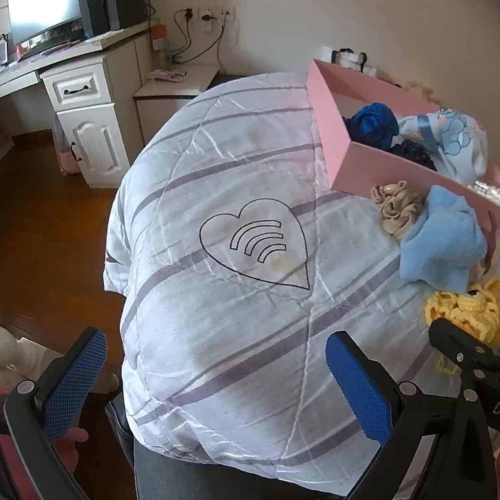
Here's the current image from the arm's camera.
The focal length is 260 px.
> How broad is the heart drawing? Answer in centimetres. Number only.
7.0
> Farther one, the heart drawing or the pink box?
pink box
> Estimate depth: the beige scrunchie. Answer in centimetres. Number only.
14.9
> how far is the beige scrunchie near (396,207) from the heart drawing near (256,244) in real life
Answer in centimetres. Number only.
10.7
